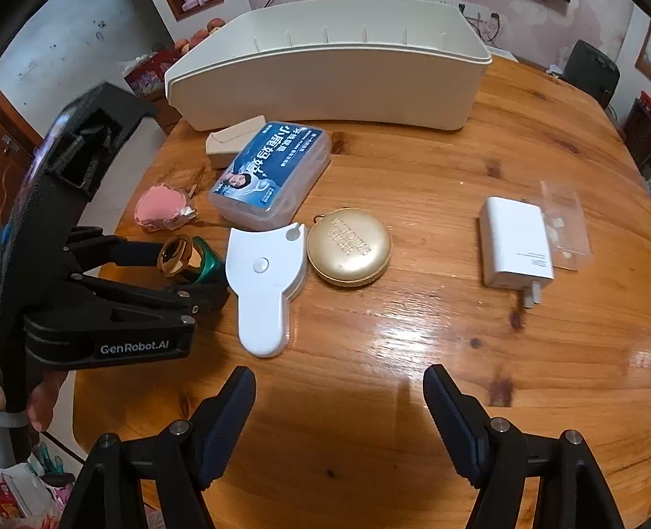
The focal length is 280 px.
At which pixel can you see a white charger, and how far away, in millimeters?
(514, 244), 136 millimeters

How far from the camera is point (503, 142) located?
20.1cm

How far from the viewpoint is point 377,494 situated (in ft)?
0.378

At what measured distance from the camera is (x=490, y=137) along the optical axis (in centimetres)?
20.5

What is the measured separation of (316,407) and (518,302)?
0.465 ft

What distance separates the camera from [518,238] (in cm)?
13.7

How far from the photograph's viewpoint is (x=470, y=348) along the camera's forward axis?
0.462 feet

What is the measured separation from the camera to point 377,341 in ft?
0.499

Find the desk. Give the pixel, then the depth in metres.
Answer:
(427, 338), 0.148 metres

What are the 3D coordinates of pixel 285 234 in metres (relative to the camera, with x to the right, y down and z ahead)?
(-0.025, -0.019, 0.169)

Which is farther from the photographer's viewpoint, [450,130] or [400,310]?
[450,130]

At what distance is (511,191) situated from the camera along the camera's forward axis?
179 millimetres

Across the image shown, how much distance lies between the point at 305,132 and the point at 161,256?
0.129m

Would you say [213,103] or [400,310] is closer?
[400,310]

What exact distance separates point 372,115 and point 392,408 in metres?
0.224

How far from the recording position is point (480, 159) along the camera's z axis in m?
0.195

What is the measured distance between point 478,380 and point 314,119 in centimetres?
24.4

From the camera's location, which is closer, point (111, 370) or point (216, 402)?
point (216, 402)

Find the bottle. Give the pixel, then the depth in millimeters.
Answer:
[188,259], 148 millimeters

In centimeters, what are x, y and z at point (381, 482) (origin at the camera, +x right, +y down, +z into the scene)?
(3.0, 12.1, 11.8)

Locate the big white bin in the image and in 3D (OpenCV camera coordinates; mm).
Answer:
(336, 73), at (6, -149, 178)
